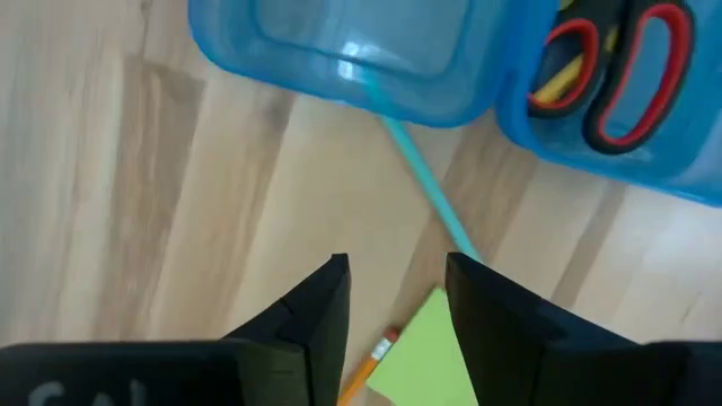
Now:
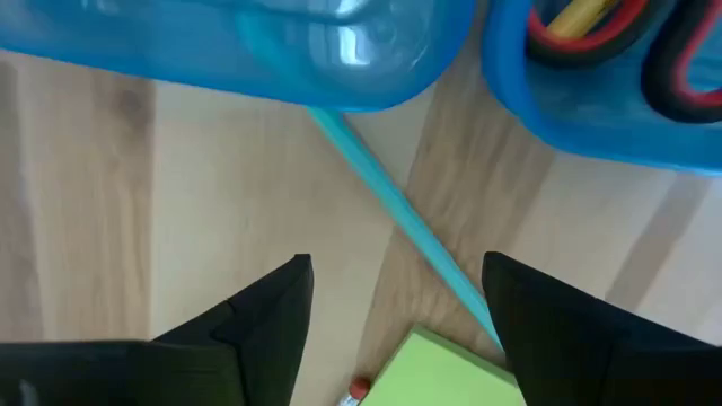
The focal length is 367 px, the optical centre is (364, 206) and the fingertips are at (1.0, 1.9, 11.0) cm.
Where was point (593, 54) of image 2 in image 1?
[556, 111]
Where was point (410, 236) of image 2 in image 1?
[442, 216]
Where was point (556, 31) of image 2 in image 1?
[537, 97]
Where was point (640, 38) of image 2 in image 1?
[582, 106]
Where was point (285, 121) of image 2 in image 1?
[372, 134]
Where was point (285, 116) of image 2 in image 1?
[372, 131]
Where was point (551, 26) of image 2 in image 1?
[535, 94]
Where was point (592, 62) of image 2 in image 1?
[557, 116]
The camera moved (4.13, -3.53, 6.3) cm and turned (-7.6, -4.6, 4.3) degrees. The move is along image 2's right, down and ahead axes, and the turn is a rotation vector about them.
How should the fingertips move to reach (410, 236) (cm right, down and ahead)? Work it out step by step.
Match in image 1: (442, 216)
Lens distortion: small
Without the rotation = (442, 216) rotated by (7.6, 4.6, -4.3) degrees = (473, 160)
Parallax in y = 160 − 236 = -76 px
Pixels from centre = 160 − 206 = -46 px
Depth = (focal length × move down − pixels from centre × move ahead) ÷ parallax = (367 × (-3.53) − (-46) × 6.3) ÷ (-76) = (-1295.51 − (-289.8)) ÷ (-76) = -1005.71 ÷ (-76) = 13.2 cm
Right of the camera = (x − centre x) × depth ÷ focal length = (410 − 364) × 13.2 ÷ 367 = 1.7 cm
Down from the camera = (y − centre y) × depth ÷ focal length = (236 − 206) × 13.2 ÷ 367 = 1.1 cm
From the fingertips = (right, down, depth) − fingertips = (1.7, 1.1, 13.2) − (1.0, 1.9, 11.0) = (0.7, -0.8, 2.2) cm
Between the fingers? no
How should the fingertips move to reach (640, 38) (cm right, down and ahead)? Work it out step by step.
Match in image 1: (582, 106)
Lens distortion: small
Without the rotation = (582, 106) rotated by (7.6, 4.6, -4.3) degrees = (626, 25)
Parallax in x = 626 − 640 = -14 px
Pixels from centre = 626 − 364 = 262 px
Depth = (focal length × move right − pixels from centre × move ahead) ÷ parallax = (367 × 4.13 − 262 × 6.3) ÷ (-14) = (1515.71 − 1650.6) ÷ (-14) = -134.89 ÷ (-14) = 9.6 cm
Right of the camera = (x − centre x) × depth ÷ focal length = (640 − 364) × 9.6 ÷ 367 = 7.2 cm
Down from the camera = (y − centre y) × depth ÷ focal length = (38 − 206) × 9.6 ÷ 367 = -4.4 cm
From the fingertips = (right, down, depth) − fingertips = (7.2, -4.4, 9.6) − (1.0, 1.9, 11.0) = (6.2, -6.3, -1.4) cm
Between the fingers? no
